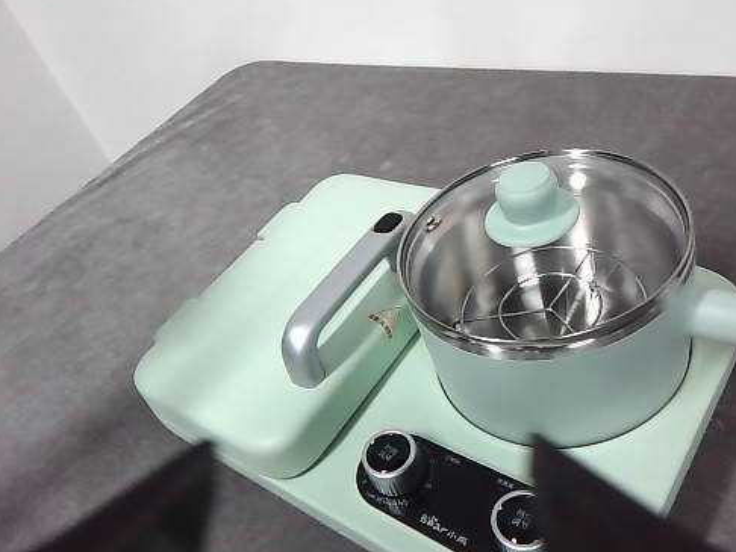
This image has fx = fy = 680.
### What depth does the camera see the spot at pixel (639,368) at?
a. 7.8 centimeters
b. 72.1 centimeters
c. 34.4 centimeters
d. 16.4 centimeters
c.

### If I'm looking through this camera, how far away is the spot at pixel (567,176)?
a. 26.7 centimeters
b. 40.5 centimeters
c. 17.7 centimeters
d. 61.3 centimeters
b.

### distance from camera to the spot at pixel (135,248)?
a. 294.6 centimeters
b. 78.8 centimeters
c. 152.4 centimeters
b.

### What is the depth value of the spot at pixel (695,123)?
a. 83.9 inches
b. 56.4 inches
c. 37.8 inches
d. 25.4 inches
d.

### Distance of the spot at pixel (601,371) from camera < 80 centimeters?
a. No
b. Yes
b.

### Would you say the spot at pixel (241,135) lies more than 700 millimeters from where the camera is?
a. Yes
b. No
a.

